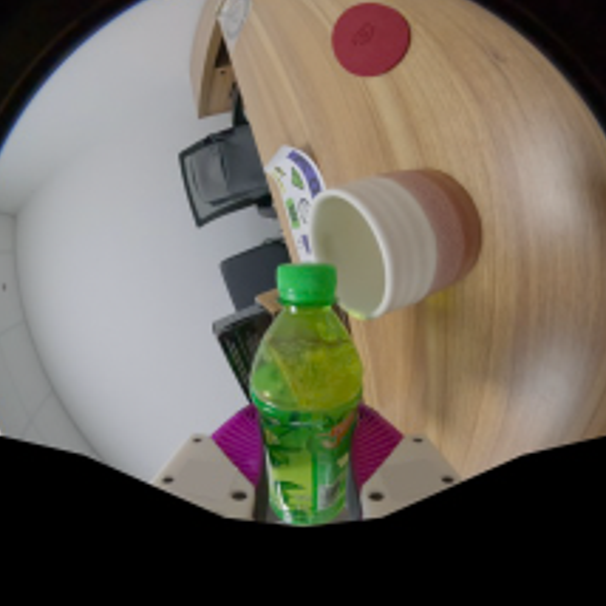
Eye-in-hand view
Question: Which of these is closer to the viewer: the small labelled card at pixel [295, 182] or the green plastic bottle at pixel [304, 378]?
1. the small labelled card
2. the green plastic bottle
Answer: 2. the green plastic bottle

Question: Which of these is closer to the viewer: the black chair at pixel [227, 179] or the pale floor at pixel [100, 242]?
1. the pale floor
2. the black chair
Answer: 2. the black chair

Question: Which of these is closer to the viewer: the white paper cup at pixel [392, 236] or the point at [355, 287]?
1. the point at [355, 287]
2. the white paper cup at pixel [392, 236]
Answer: 2. the white paper cup at pixel [392, 236]

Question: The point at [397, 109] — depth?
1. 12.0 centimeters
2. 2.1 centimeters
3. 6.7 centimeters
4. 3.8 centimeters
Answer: 1. 12.0 centimeters

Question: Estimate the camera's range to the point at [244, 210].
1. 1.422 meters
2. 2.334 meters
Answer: 1. 1.422 meters

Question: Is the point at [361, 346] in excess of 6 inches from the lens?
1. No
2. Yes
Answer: 2. Yes

